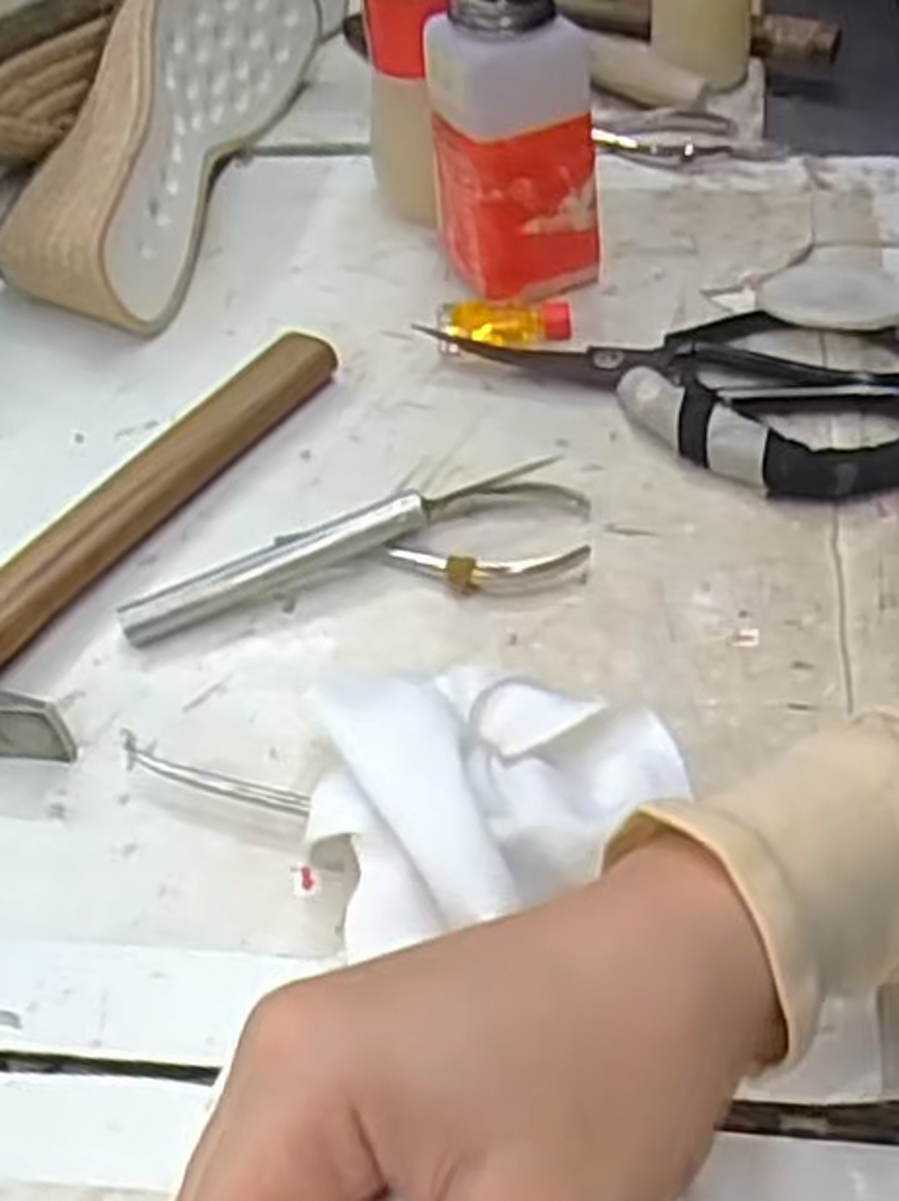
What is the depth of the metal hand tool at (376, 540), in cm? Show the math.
Edges: (118, 620), (567, 487)
Physical size across the line of sight ≈ 15.2 cm
Size in pixels = sqrt((567 - 118)^2 + (620 - 487)^2) = 468 px
Focal length ≈ 1300 px
Distance from the camera = focal length * physical size / size in pixels = 1300 * 15.2 / 468 = 42.2 cm
